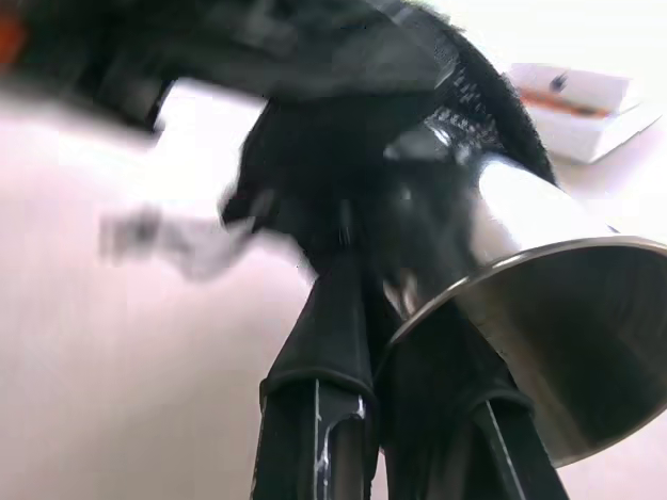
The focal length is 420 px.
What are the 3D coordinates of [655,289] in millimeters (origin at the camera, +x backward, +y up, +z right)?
(-73, -7, 56)

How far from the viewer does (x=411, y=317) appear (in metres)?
0.06

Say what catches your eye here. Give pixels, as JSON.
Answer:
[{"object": "metal cup", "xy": [545, 316]}, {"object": "black drawstring pouch", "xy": [485, 89]}]

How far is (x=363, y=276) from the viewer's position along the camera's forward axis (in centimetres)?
7.3

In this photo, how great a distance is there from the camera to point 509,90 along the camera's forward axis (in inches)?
3.92

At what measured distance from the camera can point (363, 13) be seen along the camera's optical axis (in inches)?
3.04

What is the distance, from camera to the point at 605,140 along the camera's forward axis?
28.5 centimetres

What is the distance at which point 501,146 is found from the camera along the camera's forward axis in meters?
0.10

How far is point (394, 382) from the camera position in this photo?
0.203 ft

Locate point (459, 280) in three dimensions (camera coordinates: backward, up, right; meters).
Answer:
(-0.061, -0.004, 0.018)

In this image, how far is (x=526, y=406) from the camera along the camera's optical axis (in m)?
0.06
